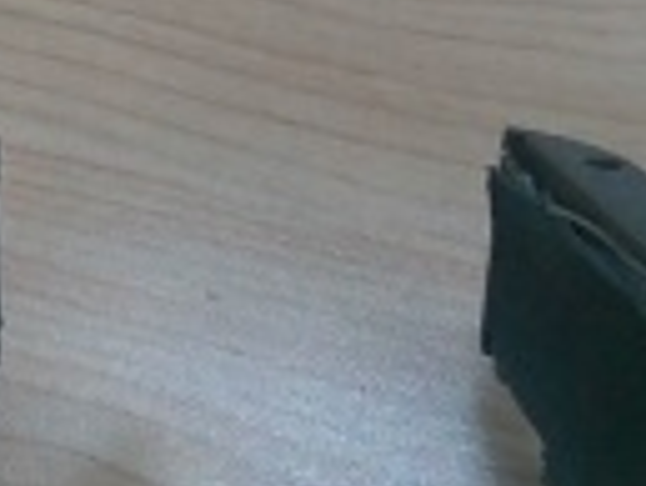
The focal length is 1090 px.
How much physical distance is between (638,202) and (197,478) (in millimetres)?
59

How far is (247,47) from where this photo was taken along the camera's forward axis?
14.9 centimetres

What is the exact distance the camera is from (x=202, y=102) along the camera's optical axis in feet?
0.48

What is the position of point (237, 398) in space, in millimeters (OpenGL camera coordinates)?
(-10, -17, -125)

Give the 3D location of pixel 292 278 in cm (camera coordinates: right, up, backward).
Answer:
(-0.4, -0.4, -13.2)

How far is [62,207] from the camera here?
0.14 metres

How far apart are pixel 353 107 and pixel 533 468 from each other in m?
0.05

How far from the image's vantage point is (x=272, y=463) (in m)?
0.12

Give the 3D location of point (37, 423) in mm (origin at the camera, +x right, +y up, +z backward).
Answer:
(-33, -21, -126)

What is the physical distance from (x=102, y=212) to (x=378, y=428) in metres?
0.04

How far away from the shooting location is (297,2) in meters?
0.15

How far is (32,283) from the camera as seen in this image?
0.440 ft

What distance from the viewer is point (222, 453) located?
0.403ft

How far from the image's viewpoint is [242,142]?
0.14 metres

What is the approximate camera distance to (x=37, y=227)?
0.14 metres
